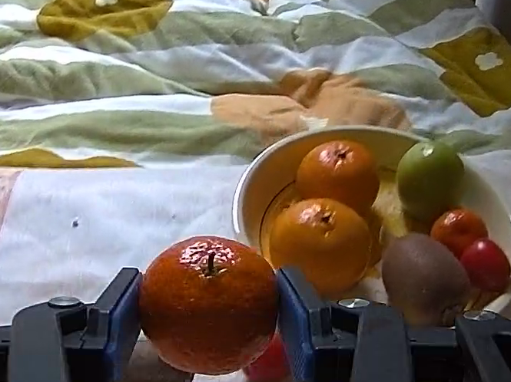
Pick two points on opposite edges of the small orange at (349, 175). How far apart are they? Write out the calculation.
Actual size: about 5.7 cm
Opposite edges: (301, 162), (379, 183)
Apparent size = sqrt((379 - 301)^2 + (183 - 162)^2) = 81 px
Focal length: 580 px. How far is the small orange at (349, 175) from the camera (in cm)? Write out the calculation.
Depth = focal length * actual size / apparent size = 580 * 5.7 / 81 = 40.8 cm
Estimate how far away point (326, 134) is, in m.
0.440
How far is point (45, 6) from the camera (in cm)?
103.6
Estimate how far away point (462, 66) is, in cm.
94.8
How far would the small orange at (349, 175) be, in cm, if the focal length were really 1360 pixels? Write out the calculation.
Depth = focal length * actual size / apparent size = 1360 * 5.7 / 81 = 95.7 cm
